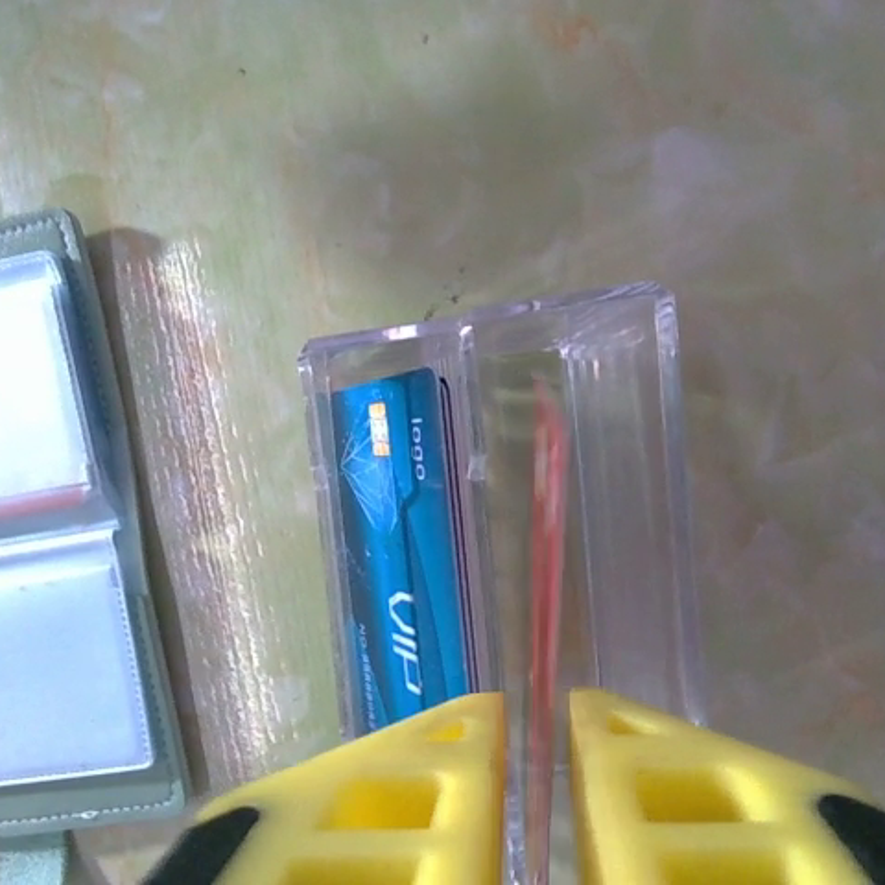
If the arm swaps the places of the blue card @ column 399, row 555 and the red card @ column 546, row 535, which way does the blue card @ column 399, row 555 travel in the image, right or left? right
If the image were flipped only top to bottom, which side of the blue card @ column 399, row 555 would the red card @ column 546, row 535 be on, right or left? right
